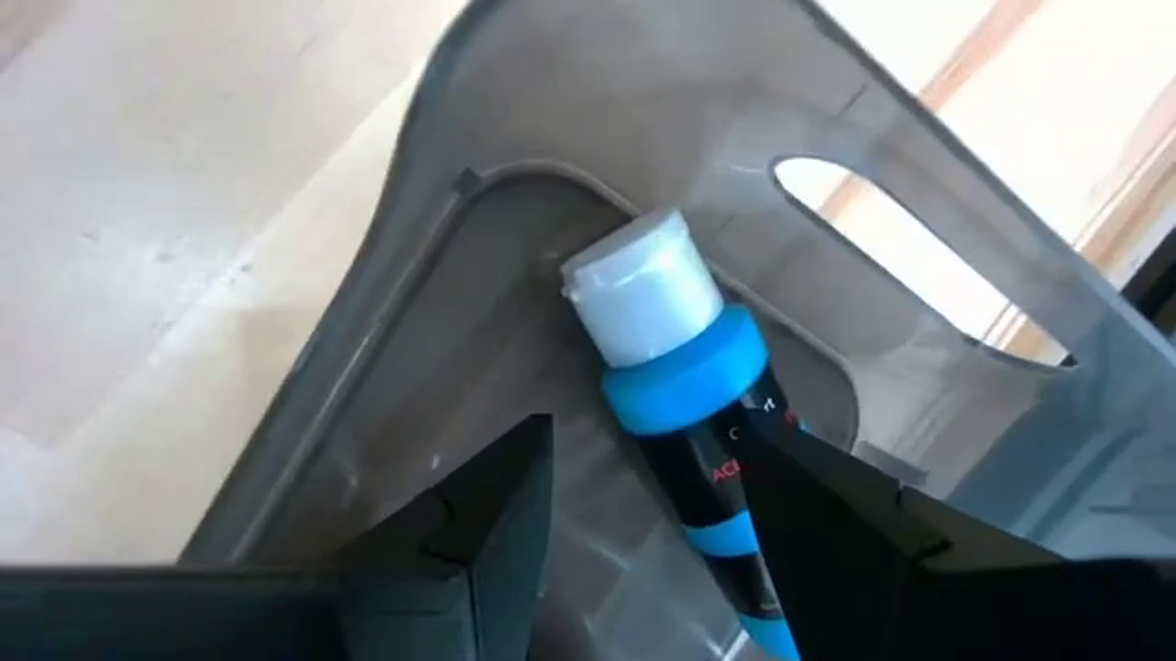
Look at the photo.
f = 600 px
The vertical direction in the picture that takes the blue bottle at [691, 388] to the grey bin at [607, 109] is up.
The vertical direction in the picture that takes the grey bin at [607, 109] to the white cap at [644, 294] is down.
